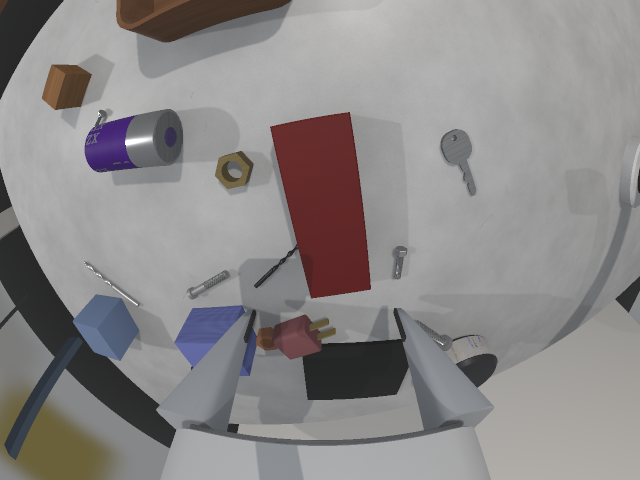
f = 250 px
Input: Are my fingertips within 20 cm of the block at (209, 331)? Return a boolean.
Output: true
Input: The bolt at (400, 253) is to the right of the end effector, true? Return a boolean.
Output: true
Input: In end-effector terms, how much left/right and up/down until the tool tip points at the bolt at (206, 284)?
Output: 8.9 cm left, 1.3 cm up
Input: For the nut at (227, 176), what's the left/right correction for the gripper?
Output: 5.8 cm left
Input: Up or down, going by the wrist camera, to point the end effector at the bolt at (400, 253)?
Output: up
